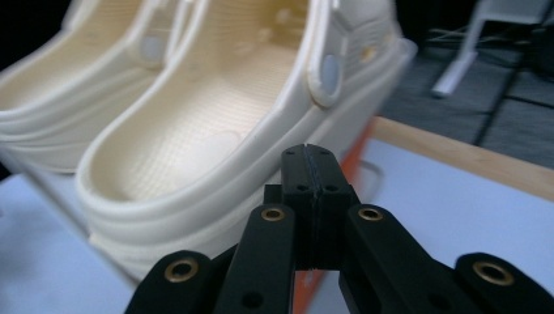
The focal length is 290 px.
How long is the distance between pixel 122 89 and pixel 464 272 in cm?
19.2

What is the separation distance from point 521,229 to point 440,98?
1.293m

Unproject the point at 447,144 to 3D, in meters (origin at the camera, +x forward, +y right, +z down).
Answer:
(0.405, 0.245, -0.017)

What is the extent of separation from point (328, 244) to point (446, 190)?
0.309 meters

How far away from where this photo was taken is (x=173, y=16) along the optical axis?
0.181 meters

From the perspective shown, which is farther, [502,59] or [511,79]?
[502,59]

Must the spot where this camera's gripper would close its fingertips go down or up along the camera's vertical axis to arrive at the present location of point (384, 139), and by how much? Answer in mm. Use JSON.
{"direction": "up", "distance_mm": 32}

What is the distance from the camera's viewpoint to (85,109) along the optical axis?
16.5cm

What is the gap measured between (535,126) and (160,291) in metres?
1.606

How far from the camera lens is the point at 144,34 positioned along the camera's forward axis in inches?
6.80

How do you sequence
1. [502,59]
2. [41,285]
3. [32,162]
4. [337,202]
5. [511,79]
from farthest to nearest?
1. [502,59]
2. [511,79]
3. [41,285]
4. [32,162]
5. [337,202]

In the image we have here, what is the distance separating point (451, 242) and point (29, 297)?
0.447 metres

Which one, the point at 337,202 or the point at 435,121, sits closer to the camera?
the point at 337,202

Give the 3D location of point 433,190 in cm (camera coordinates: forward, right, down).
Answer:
(33.1, 18.3, 3.9)

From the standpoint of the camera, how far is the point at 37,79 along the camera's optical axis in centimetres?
19.6

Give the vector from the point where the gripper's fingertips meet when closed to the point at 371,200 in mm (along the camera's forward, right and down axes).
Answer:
(220, 103, 45)

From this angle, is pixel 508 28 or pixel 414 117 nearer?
pixel 414 117

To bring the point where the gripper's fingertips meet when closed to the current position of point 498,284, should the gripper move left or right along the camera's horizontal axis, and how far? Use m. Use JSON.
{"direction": "right", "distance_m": 0.033}

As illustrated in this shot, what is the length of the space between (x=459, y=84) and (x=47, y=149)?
1.719m

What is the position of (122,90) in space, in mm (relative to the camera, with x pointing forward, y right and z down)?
(177, -97, -41)

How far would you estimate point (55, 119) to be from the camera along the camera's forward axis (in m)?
0.157

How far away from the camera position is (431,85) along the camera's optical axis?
1.474m

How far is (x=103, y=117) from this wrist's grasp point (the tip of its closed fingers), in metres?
0.134

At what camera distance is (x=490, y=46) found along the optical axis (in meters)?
1.650

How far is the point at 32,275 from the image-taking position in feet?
1.049

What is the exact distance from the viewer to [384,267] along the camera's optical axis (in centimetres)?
5.5

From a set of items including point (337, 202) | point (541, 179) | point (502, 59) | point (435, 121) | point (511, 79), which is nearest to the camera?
point (337, 202)
